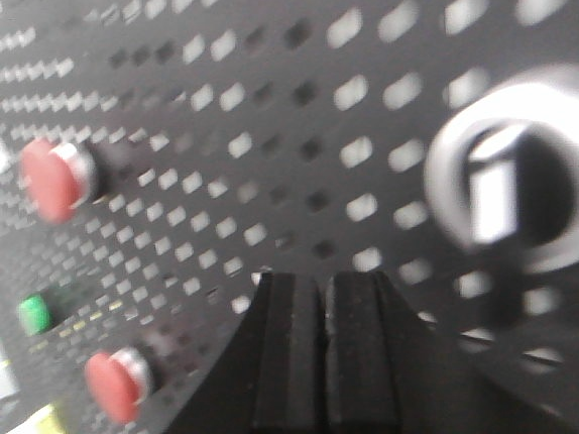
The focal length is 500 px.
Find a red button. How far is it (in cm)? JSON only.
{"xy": [54, 191], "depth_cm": 24.8}
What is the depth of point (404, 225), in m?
0.141
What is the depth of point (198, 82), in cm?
18.0
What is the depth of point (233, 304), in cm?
20.4
